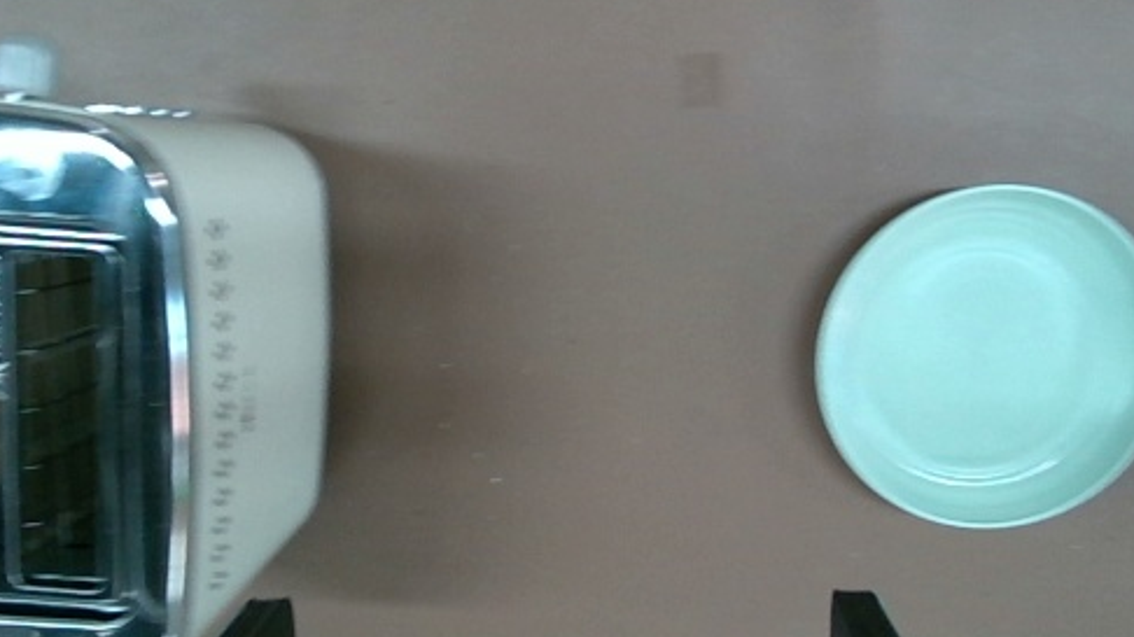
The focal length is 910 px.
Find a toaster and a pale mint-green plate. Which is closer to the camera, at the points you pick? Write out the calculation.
Toaster: at (101, 274), depth ≈ 34.7 cm
Pale mint-green plate: at (995, 346), depth ≈ 52.6 cm
Compare the depths: 34.7 < 52.6
Closer: toaster
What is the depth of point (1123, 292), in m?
0.51
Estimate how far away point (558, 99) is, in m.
0.52
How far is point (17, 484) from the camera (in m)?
0.37
